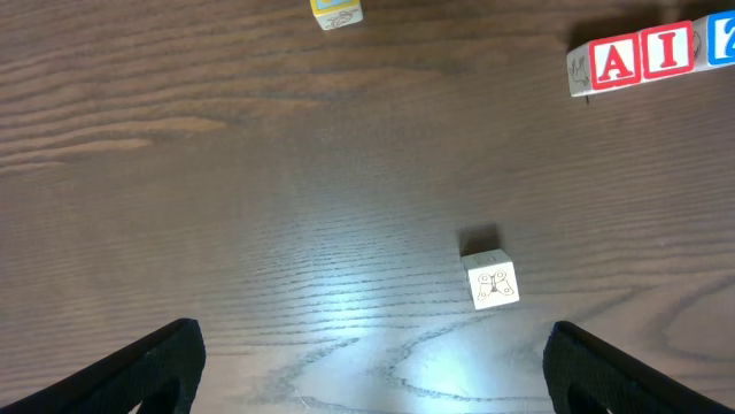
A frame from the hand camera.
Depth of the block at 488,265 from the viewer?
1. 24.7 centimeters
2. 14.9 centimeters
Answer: 1
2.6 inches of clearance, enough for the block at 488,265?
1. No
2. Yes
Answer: 2
